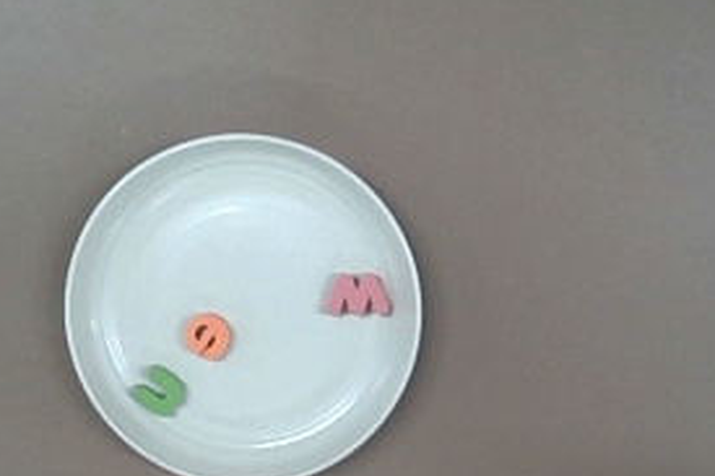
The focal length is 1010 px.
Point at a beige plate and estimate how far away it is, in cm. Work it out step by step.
Location: (256, 211)
Edge pixels: (63, 310), (422, 310)
Size in pixels = 422 - 63 = 359 px
Real size ≈ 20.1 cm
Depth = focal length · real size / size in pixels = 1010 · 20.1 / 359 = 56.5 cm
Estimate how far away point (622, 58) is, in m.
0.56
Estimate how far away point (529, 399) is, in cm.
59.1
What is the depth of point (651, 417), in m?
0.59
